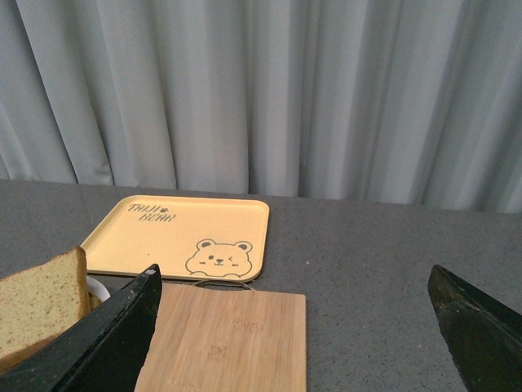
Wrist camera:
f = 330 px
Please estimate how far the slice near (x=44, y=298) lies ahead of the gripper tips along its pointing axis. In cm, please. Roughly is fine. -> Around 18 cm forward.
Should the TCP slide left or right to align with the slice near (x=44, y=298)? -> Hmm, left.
